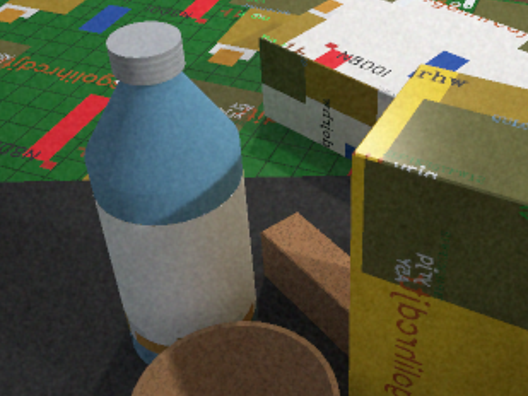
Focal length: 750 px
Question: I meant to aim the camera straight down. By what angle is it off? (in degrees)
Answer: Around 49 degrees

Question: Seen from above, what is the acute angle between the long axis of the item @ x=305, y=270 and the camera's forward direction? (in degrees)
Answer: Around 33 degrees

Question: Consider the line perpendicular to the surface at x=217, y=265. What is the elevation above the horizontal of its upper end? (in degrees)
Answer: Around 0 degrees

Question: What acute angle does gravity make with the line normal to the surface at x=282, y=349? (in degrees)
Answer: Around 71 degrees

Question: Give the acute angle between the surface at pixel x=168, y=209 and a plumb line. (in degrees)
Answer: Around 0 degrees

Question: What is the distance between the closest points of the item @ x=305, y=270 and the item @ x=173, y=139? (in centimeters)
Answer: Around 1.5 cm

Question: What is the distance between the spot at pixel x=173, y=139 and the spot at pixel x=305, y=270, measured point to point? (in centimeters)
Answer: Around 12.1 cm

